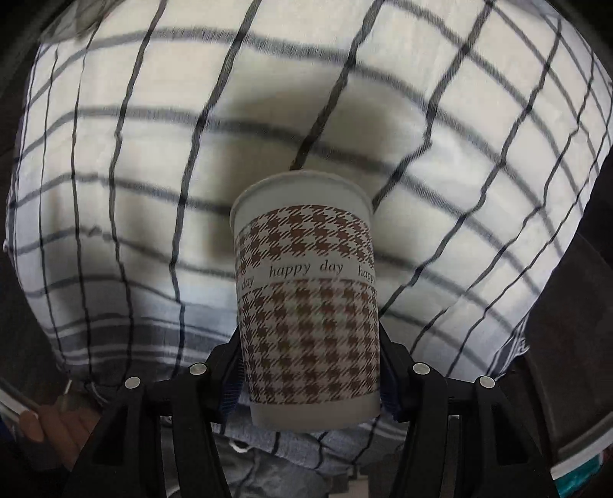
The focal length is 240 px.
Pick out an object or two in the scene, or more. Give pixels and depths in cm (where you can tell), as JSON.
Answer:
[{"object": "checked cloth", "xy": [114, 153]}, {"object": "paper cup", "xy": [306, 299], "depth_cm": 7.6}]

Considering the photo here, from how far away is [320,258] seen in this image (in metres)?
0.080

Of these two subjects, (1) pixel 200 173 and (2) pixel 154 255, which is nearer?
(1) pixel 200 173

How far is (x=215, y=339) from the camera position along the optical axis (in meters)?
0.216

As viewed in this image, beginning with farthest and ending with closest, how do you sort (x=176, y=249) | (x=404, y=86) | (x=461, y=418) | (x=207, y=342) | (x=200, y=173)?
(x=207, y=342) > (x=176, y=249) > (x=200, y=173) > (x=404, y=86) > (x=461, y=418)

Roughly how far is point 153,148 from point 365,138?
0.116 m

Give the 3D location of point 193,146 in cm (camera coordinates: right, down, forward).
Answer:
(-6.2, -6.1, 10.3)

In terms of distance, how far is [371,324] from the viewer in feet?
0.283

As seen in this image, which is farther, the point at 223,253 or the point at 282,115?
the point at 223,253

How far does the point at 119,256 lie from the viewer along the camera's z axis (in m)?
0.149

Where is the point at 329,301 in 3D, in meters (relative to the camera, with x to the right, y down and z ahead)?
(0.006, 0.013, 0.077)

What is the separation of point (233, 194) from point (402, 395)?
12.3 centimetres

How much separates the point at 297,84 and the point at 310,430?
0.462ft

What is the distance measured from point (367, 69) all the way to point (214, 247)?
0.134 meters

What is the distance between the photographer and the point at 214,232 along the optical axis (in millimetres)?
136

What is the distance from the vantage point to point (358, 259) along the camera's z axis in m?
0.087

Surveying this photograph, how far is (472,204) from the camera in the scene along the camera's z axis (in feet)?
0.382

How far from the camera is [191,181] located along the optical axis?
115 millimetres
